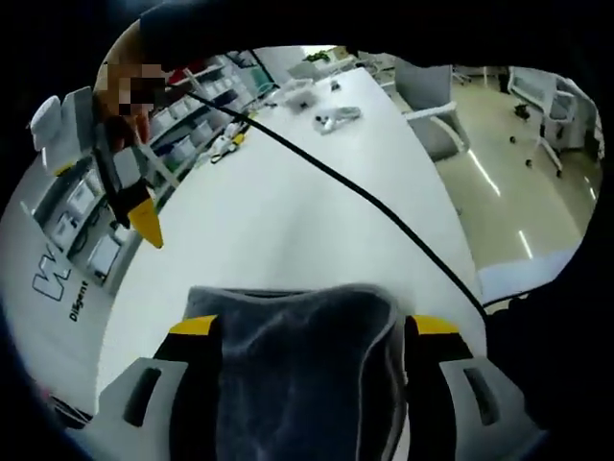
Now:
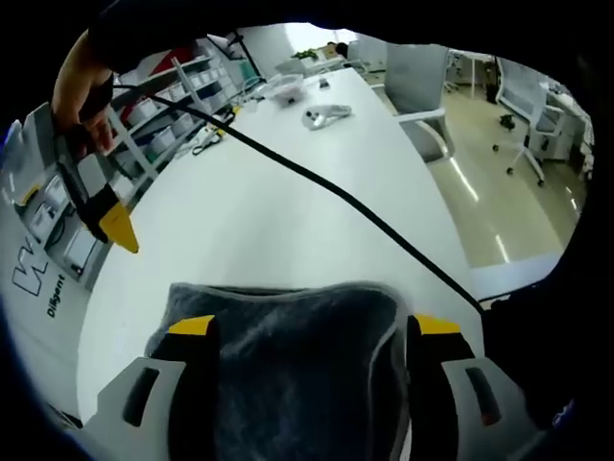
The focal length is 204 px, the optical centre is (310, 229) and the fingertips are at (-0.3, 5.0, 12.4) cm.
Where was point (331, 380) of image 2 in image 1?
[327, 378]
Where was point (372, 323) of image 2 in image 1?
[367, 323]
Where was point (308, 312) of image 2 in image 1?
[309, 313]
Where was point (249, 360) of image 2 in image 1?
[255, 358]
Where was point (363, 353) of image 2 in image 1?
[358, 353]
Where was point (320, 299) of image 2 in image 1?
[321, 300]
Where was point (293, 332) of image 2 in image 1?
[296, 332]
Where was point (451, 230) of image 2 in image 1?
[458, 232]
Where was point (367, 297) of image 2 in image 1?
[362, 298]
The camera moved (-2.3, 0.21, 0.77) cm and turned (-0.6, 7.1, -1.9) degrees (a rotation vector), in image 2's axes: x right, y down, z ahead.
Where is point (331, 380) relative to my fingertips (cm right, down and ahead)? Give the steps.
In image 1: (327, 378)
Lens distortion: large, but it has little effect on this depth
Corrected for the turn = (327, 378) rotated by (0.6, -7.1, 1.9) degrees = (297, 375)
Parallax in x = 297 - 331 = -34 px
Pixels from centre = 297 - 310 = -13 px
Depth = (focal length × move right - pixels from centre × move ahead) / parallax = (204 × (-2.3) - (-13) × 0.77) / (-34) = (-469.2 - (-10.01)) / (-34) = -459.19 / (-34) = 13.5 cm
Right of the camera ≈ 1.8 cm
Down from the camera ≈ 12.6 cm
From the fingertips = (right, down, depth) - fingertips = (1.8, 12.6, 13.5) - (-0.3, 5.0, 12.4) = (2.1, 7.6, 1.1) cm
Between the fingers? no
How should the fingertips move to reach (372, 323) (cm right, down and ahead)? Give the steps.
In image 1: (367, 323)
Lens distortion: large, but it has little effect on this depth
Corrected for the turn = (367, 323) rotated by (0.6, -7.1, 1.9) degrees = (337, 319)
Parallax in x = 337 - 372 = -35 px
Pixels from centre = 337 - 310 = 27 px
Depth = (focal length × move right - pixels from centre × move ahead) / parallax = (204 × (-2.3) - 27 × 0.77) / (-35) = (-469.2 - 20.79) / (-35) = -489.99 / (-35) = 14.0 cm
Right of the camera ≈ 4.8 cm
Down from the camera ≈ 7.2 cm
From the fingertips = (right, down, depth) - fingertips = (4.8, 7.2, 14.0) - (-0.3, 5.0, 12.4) = (5.1, 2.2, 1.6) cm
Between the fingers? no
